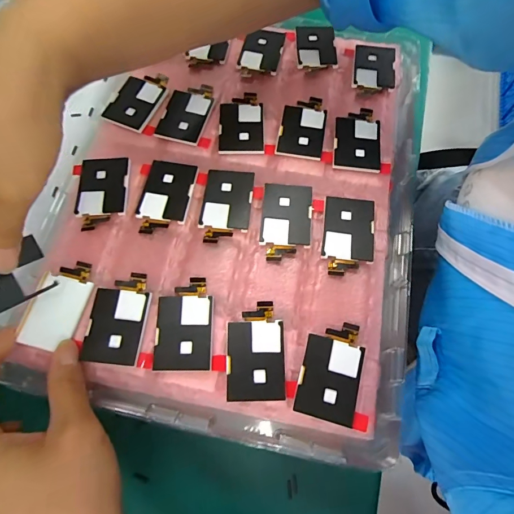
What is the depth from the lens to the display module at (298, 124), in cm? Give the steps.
Edge pixels: (312, 97), (303, 157)
Real size parallel to the image plane ≈ 4.9 cm
Size in the image = √((312 - 303)² + (157 - 97)²) = 61 px
Focal length ≈ 350 px
Distance = focal length × real size / size in the image = 350 × 4.9 / 61 = 28.1 cm
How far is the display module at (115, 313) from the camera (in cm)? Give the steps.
Edge pixels: (133, 272), (112, 364)
Real size parallel to the image plane ≈ 6.0 cm
Size in the image = √((133 - 112)² + (364 - 272)²) = 94 px
Distance = focal length × real size / size in the image = 350 × 6.0 / 94 = 22.3 cm
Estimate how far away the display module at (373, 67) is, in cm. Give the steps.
Edge pixels: (373, 46), (373, 90)
Real size parallel to the image plane ≈ 3.8 cm
Size in the image = 90 - 46 = 44 px
Distance = focal length × real size / size in the image = 350 × 3.8 / 44 = 30.2 cm
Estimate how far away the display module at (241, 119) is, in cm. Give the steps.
Edge pixels: (245, 92), (245, 153)
Real size parallel to the image plane ≈ 4.8 cm
Size in the image = 153 - 92 = 61 px
Distance = focal length × real size / size in the image = 350 × 4.8 / 61 = 27.5 cm
